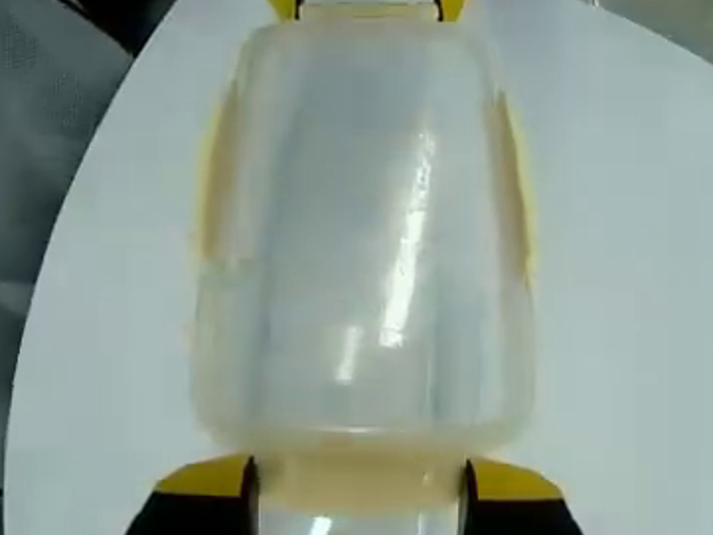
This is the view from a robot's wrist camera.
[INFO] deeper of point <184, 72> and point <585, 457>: Point <184, 72>
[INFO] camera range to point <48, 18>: 22 cm
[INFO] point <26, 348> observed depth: 22 cm
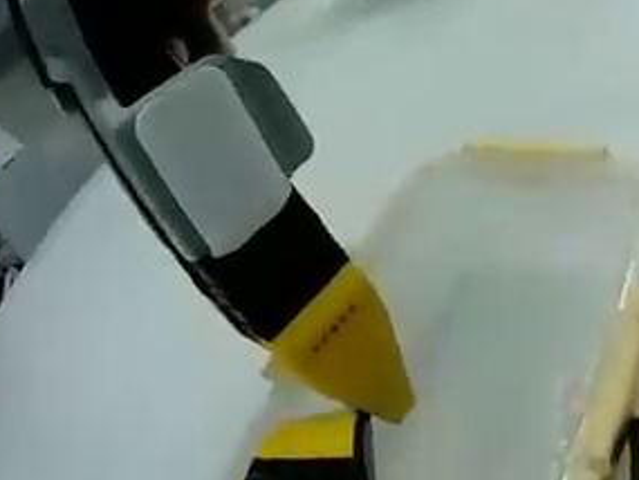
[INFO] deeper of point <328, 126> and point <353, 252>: Point <328, 126>
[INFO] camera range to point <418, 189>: 31 cm
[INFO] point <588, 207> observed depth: 22 cm
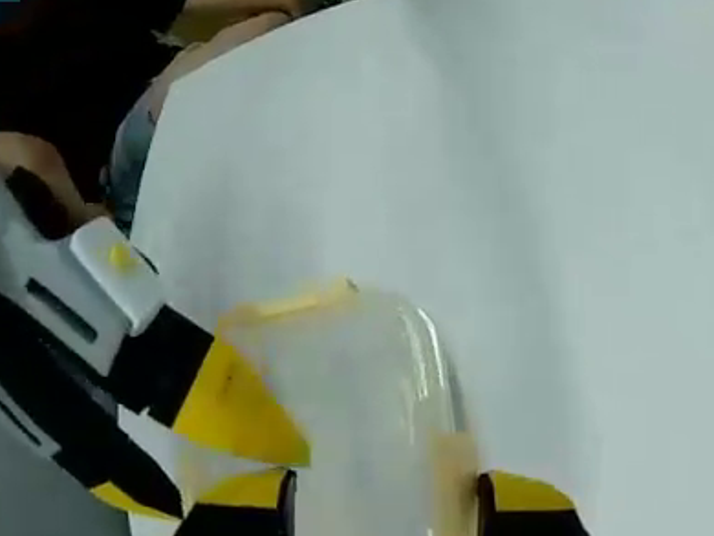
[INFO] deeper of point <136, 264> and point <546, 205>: Point <546, 205>
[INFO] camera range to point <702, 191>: 17 cm
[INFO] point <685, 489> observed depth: 12 cm
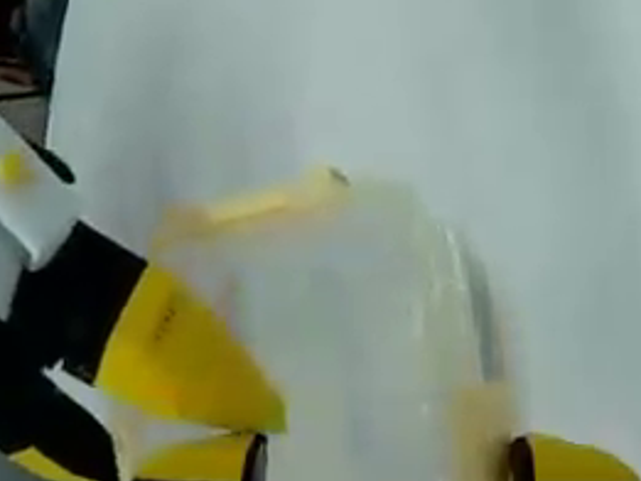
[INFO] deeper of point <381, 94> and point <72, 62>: Point <72, 62>
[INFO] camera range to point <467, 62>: 20 cm
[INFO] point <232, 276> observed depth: 23 cm
